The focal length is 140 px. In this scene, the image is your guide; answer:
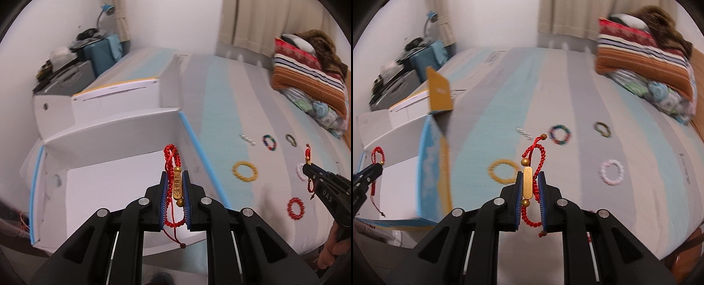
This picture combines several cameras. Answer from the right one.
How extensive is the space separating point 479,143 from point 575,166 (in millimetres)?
245

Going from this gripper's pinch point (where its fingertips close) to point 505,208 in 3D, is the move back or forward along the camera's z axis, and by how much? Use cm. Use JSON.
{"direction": "back", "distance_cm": 5.9}

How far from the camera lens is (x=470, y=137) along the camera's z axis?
1.145ft

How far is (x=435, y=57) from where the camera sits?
29.86 inches

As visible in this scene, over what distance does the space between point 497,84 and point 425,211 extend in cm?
56.8

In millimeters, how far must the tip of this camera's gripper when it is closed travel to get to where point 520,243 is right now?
160

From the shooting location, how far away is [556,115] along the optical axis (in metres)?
0.418

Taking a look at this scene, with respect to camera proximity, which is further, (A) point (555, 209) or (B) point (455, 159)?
(B) point (455, 159)

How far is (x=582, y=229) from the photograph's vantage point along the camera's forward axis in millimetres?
51

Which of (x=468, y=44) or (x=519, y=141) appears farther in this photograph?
(x=468, y=44)

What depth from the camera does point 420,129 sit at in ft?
0.824

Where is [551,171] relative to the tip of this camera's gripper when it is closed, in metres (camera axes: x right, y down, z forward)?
(0.043, 0.026, 0.161)

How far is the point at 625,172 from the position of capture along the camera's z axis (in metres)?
0.283

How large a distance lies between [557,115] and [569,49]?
914mm

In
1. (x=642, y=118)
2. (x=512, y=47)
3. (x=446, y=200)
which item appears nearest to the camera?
(x=446, y=200)

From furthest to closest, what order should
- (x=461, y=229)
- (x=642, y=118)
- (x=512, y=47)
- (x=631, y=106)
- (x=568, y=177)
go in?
(x=512, y=47)
(x=631, y=106)
(x=642, y=118)
(x=568, y=177)
(x=461, y=229)

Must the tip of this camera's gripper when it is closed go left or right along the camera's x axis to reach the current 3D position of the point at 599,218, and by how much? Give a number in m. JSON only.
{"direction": "right", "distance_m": 0.034}

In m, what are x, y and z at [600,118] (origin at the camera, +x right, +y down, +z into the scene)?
(0.236, -0.084, 0.417)

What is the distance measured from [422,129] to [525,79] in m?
0.497

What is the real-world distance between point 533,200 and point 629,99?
0.673 metres

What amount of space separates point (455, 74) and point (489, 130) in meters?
0.640

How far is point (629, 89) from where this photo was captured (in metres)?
0.609

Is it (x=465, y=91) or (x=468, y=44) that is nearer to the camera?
(x=465, y=91)

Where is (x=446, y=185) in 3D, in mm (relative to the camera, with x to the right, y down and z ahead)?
(-187, 94, 244)

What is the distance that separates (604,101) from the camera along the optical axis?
497 millimetres

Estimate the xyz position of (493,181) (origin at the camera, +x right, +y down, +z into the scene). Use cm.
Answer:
(-8.1, 8.1, 27.2)

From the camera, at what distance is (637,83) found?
55.4 centimetres
